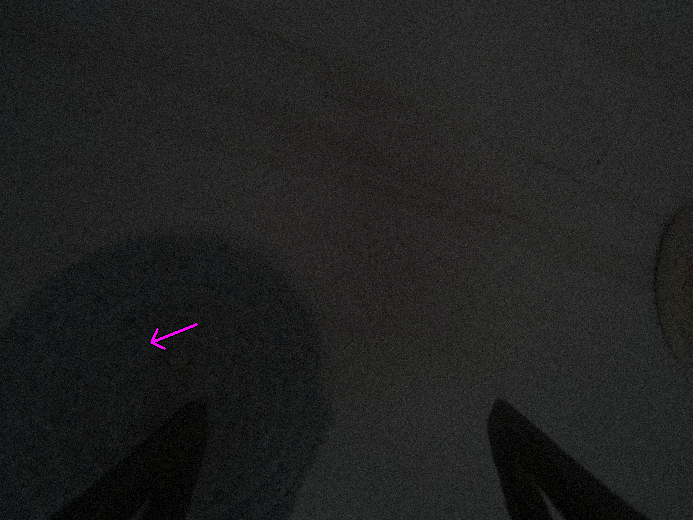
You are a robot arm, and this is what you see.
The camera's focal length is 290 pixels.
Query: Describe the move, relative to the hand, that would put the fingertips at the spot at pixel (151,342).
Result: 6.5 centimeters left / 1.8 centimeters up / 1.5 centimeters forward
